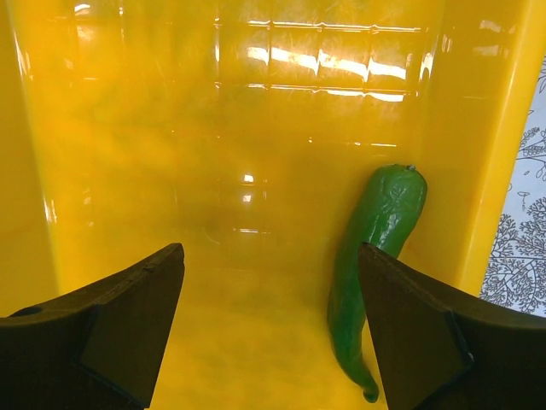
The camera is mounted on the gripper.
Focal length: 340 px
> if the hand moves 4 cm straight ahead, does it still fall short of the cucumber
no
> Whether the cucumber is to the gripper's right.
yes
